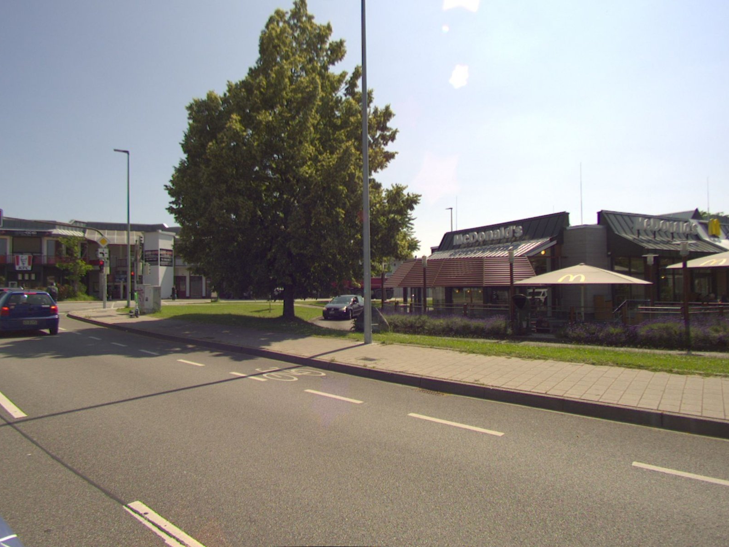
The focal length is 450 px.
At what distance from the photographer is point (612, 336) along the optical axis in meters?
14.6

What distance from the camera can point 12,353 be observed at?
956cm

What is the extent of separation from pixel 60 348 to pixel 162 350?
255 cm

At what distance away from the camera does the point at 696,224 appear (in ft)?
84.7

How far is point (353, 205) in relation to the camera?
48.0 ft

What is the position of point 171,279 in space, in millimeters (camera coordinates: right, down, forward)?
(-23167, 672, 53180)

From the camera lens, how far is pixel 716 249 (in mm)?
25253

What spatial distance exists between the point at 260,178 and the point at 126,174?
532 inches

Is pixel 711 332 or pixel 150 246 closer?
pixel 711 332

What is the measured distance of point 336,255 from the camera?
16636 millimetres

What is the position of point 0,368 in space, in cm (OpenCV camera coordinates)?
(-659, 166, 777)

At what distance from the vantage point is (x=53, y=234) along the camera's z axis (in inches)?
1902

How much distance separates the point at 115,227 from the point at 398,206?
51.5 metres

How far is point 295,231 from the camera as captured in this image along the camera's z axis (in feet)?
45.2

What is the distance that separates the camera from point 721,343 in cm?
1346

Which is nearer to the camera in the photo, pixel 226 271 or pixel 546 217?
pixel 226 271

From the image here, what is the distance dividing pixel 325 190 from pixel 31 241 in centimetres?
4985

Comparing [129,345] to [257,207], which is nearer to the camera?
[129,345]

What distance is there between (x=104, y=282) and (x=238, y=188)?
4681 cm

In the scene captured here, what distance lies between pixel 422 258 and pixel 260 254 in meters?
7.01

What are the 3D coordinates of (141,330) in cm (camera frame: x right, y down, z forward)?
(-718, 179, 1415)

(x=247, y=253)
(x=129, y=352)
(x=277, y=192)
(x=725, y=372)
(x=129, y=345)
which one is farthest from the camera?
(x=247, y=253)

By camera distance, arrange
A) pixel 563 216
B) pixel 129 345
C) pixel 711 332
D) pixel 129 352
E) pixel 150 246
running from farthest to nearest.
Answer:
pixel 150 246
pixel 563 216
pixel 711 332
pixel 129 345
pixel 129 352
